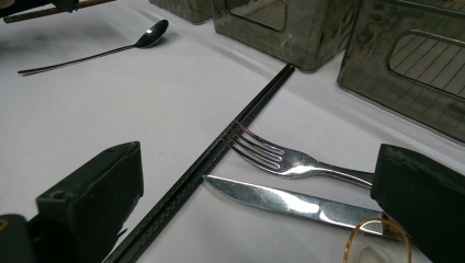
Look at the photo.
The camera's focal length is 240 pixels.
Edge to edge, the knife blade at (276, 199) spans 1.3cm.
